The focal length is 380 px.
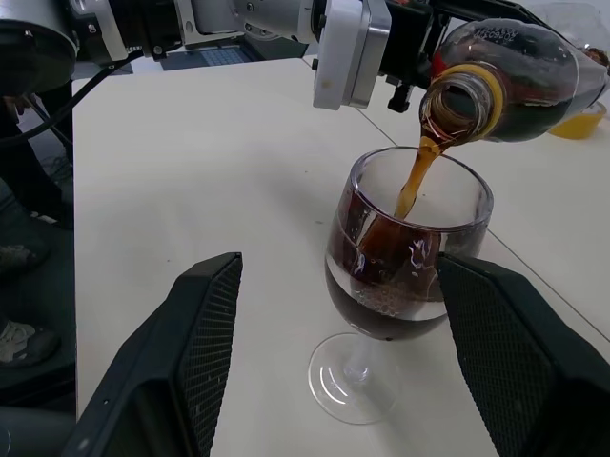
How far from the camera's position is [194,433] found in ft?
0.208

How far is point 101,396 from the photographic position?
0.057 meters

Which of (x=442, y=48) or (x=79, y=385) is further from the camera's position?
(x=79, y=385)

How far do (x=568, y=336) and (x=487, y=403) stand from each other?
0.023 metres

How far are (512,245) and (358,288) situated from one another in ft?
0.951

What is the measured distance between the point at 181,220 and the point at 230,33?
7.39 inches

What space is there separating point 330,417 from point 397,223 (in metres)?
0.166

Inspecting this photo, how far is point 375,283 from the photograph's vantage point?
0.162 meters

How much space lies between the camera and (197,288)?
0.074 metres

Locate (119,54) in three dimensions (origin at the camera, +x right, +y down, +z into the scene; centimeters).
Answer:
(-13.0, -12.6, 25.5)

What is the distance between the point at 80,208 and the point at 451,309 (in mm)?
394

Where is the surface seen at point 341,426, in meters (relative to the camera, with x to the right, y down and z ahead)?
(0.025, 0.129, 0.247)

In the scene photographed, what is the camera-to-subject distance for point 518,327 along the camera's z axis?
0.066m

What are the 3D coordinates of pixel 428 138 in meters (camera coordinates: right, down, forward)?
(0.054, -0.042, 0.161)

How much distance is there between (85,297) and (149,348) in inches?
11.44

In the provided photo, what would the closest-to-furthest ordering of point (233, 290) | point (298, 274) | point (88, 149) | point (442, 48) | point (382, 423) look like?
point (233, 290) → point (442, 48) → point (382, 423) → point (298, 274) → point (88, 149)

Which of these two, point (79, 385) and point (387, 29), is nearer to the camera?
point (387, 29)

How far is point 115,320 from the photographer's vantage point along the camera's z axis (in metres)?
0.292

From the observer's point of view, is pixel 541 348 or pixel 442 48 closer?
pixel 541 348

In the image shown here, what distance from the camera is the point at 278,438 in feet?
0.784

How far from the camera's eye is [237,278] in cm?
9.8

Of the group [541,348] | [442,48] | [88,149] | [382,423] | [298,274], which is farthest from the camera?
[88,149]

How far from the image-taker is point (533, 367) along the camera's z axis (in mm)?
62
